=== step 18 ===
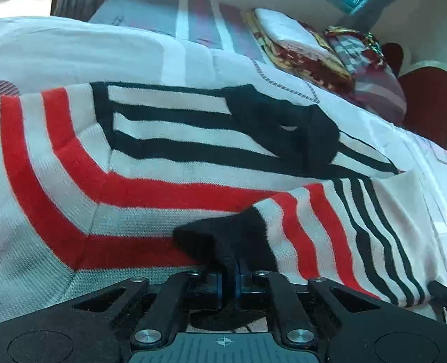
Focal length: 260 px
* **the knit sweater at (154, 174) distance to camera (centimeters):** 16.9
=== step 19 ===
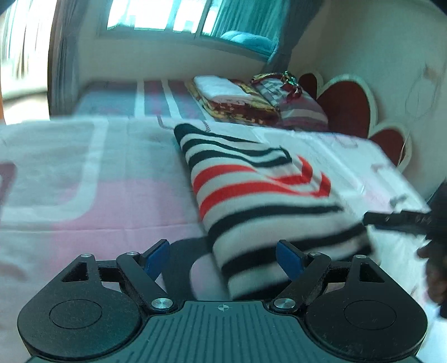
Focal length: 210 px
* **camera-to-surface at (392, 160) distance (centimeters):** 114.9
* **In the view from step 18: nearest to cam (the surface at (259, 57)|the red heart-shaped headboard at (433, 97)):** surface at (259, 57)
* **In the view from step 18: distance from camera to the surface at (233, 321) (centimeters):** 11.2
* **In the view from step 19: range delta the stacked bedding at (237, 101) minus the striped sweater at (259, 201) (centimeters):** 99.7
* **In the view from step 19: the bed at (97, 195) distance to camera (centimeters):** 22.1
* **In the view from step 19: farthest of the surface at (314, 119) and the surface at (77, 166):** surface at (314, 119)
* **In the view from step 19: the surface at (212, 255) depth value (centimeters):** 21.4
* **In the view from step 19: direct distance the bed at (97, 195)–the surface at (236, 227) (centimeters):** 17.0
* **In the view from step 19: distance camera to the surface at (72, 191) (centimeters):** 21.0
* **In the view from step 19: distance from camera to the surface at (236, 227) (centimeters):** 19.4
